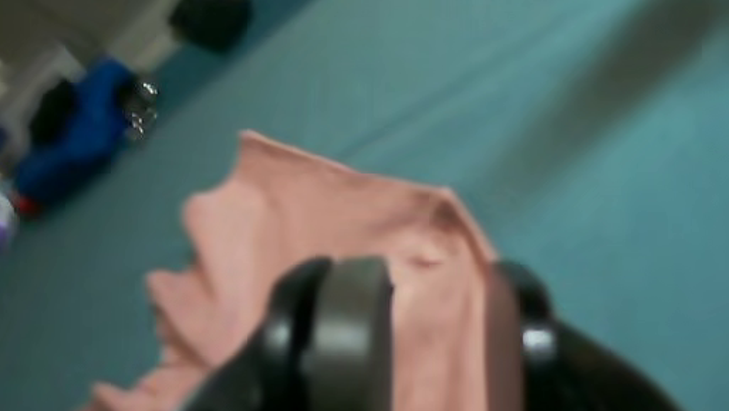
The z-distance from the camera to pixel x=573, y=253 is 0.280 metres.
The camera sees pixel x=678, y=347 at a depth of 0.237 metres.
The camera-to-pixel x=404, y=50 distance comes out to 0.407 metres.
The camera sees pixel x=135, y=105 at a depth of 0.624 metres.
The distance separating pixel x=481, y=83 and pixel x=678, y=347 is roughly 0.162 metres.
